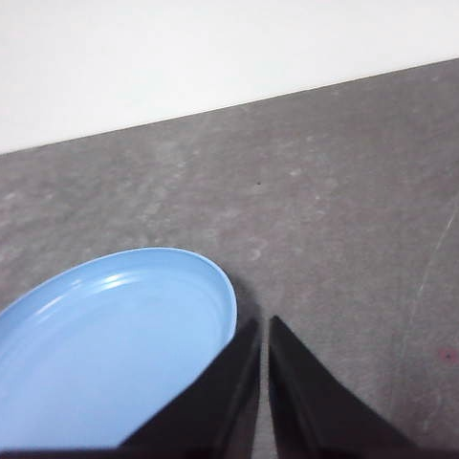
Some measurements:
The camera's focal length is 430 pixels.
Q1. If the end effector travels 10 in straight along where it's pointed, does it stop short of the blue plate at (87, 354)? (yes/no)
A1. no

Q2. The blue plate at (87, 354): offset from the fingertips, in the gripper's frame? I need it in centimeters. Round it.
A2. left: 12 cm, down: 12 cm, forward: 15 cm

